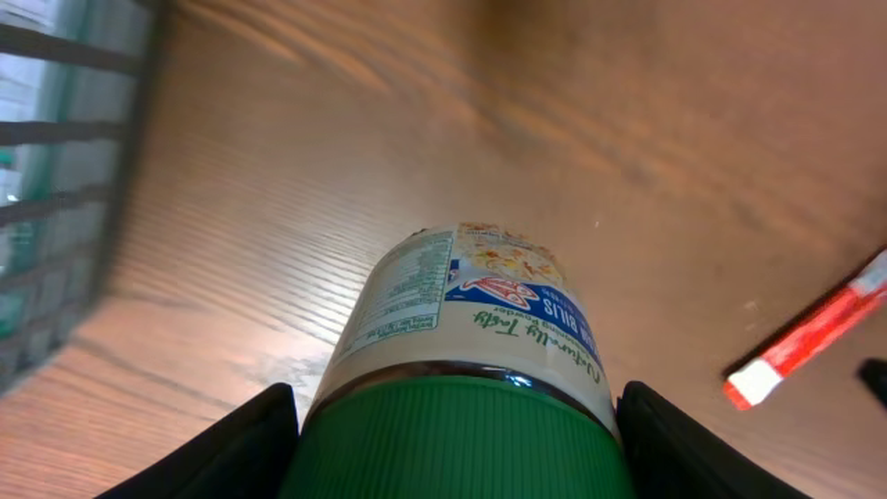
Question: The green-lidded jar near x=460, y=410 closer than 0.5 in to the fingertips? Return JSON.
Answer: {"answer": false}

